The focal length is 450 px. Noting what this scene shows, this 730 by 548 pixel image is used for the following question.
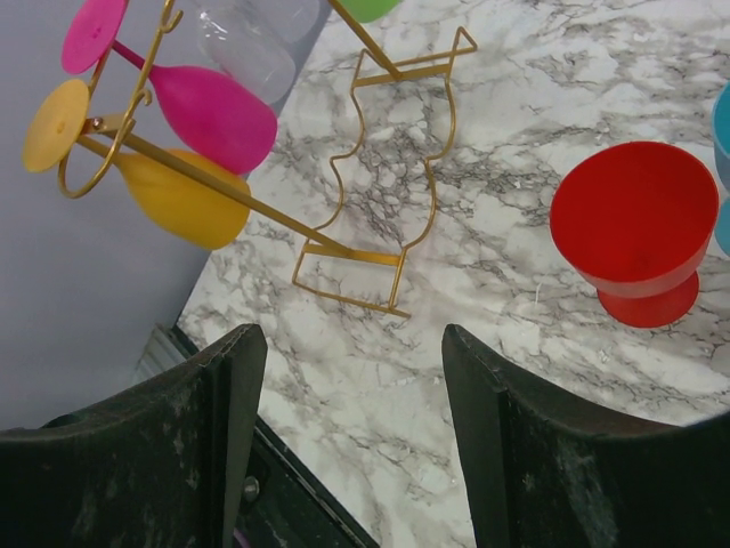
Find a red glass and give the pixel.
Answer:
[639,228]

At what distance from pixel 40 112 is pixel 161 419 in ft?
1.219

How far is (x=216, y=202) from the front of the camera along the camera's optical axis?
0.408 m

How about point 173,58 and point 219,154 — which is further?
point 173,58

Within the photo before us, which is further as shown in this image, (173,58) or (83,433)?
(173,58)

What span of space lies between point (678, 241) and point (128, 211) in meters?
0.722

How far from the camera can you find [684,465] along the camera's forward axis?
1.52 inches

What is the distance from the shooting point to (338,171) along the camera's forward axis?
64.0 centimetres

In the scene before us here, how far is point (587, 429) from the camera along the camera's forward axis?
0.204 feet

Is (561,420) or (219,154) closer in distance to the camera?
(561,420)

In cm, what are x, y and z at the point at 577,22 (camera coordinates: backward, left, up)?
(-48.2, -22.8, 27.8)

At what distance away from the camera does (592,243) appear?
274 millimetres

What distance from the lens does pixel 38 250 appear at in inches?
25.16

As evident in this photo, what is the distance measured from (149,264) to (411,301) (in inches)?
19.37

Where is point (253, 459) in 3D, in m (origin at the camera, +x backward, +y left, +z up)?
(-0.590, 0.152, -0.242)

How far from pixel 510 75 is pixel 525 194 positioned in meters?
0.154

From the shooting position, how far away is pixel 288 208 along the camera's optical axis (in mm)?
685

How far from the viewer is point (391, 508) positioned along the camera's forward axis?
461mm
